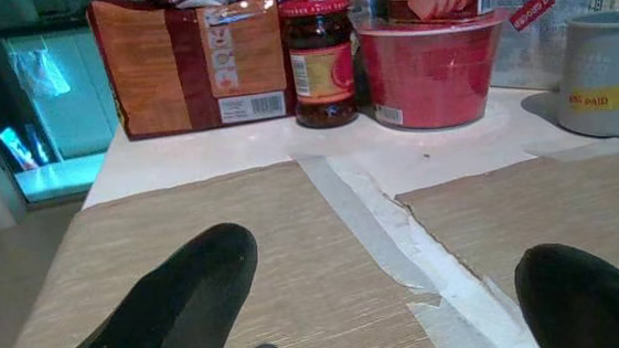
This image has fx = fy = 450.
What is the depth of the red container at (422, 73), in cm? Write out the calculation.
Real span ≈ 10.1 cm
Opposite edges: (368, 77), (491, 69)
Span in pixels = √((491 − 368)² + (77 − 69)²) = 123 px
Distance = focal length × real span / span in pixels = 450 × 10.1 / 123 = 37.0 cm
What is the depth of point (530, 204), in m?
0.262
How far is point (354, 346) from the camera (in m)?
0.181
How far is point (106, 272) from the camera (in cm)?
24.2
